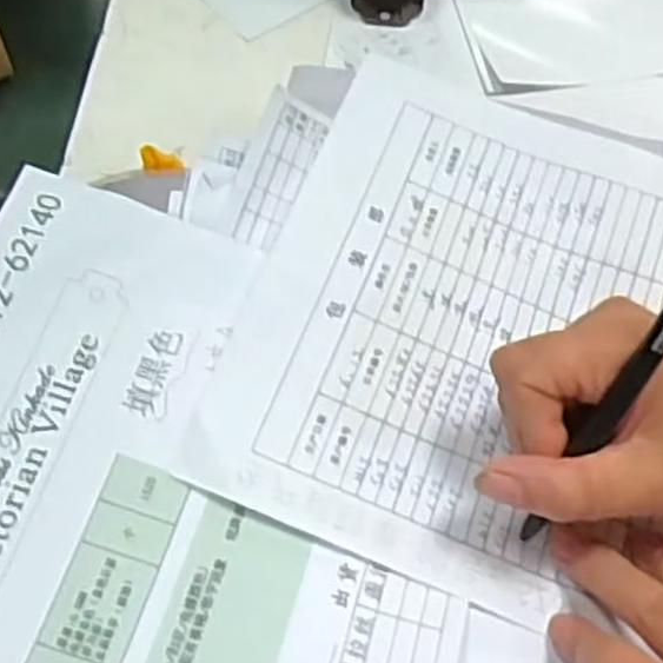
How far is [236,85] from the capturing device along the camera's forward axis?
21.95 inches

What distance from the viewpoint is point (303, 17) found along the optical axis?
23.10 inches

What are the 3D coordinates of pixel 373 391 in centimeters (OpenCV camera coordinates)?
(1.6, 2.3, 35.6)

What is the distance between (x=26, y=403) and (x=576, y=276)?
0.737 feet

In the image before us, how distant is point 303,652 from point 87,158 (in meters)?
0.314

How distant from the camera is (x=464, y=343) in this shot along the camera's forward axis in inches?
14.44

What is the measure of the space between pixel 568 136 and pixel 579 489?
7.12 inches

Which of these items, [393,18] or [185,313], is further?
[393,18]

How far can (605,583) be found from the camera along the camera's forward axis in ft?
1.049

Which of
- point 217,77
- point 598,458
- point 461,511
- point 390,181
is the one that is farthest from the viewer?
point 217,77

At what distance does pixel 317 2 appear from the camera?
59.1 centimetres

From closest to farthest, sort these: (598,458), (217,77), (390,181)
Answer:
(598,458) → (390,181) → (217,77)

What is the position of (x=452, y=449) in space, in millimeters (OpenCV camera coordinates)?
(46, 44, 354)

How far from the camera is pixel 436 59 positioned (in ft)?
1.835

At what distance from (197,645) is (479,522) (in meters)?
0.107

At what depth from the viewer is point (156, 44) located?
22.31 inches

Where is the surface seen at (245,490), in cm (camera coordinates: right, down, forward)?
(-3.0, 5.6, 33.3)

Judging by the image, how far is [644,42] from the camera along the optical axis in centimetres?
57.7

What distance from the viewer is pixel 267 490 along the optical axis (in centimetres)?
33.5

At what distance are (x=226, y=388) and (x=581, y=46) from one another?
14.12 inches

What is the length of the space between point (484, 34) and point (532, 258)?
0.232 meters

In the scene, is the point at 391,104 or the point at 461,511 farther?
the point at 391,104

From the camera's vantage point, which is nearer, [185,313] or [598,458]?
[598,458]
